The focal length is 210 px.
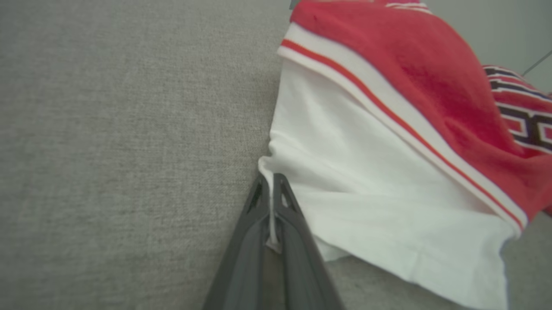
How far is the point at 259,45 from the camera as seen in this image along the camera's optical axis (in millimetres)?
164

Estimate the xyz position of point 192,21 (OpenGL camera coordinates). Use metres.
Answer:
(-0.066, 0.113, -0.161)

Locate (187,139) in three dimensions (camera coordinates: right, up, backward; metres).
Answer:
(-0.042, 0.012, -0.099)

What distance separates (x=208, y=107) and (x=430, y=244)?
12.6 cm

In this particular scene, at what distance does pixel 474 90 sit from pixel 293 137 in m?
0.099

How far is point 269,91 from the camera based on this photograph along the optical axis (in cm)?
13.4

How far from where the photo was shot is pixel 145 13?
0.495 feet

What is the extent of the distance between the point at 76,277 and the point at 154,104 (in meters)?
0.078

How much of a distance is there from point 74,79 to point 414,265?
0.180 metres

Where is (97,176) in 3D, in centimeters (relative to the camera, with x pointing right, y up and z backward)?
(-6.9, -0.4, -7.9)

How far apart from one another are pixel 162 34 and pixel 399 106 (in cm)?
15.6

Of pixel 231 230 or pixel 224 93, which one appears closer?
pixel 231 230

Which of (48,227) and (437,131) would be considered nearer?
(48,227)

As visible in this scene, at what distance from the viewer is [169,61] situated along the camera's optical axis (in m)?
0.125

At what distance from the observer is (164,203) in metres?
0.081

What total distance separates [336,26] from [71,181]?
0.415 ft

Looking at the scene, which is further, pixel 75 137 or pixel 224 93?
pixel 224 93

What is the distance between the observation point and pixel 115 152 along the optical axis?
0.283 feet

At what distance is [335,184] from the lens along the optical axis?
0.099 meters

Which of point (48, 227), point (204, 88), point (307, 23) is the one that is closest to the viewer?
point (48, 227)

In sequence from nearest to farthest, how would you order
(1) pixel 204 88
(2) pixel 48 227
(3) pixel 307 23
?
(2) pixel 48 227 < (3) pixel 307 23 < (1) pixel 204 88

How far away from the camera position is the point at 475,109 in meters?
0.109

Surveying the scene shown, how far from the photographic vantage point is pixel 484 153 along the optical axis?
10.7 centimetres
